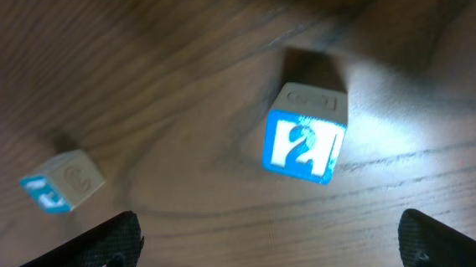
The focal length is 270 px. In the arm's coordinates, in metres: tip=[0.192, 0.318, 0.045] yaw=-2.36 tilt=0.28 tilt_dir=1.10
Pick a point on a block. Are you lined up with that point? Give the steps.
Block: pixel (64, 182)
Where the gripper would land: (295, 146)
Error right in the picture ≈ -0.146 m
Error up in the picture ≈ -0.037 m
Picture right, in the arm's axes = (cos(yaw), sin(yaw)) = (cos(-2.36), sin(-2.36)) = (-0.710, -0.704)
Picture up, in the arm's axes = (-sin(yaw), cos(yaw)) = (0.704, -0.710)
Move = error right × picture right + error up × picture up = -0.146 × (-0.710, -0.704) + (-0.037) × (0.704, -0.710) = (0.078, 0.129) m
New position = tip + move = (0.192, 0.318) + (0.078, 0.129) = (0.270, 0.447) m
Length of the move = √(0.078² + 0.129²) = 0.151 m
Lined up (within 0.02 m)? 0.151 ≥ 0.02, so no
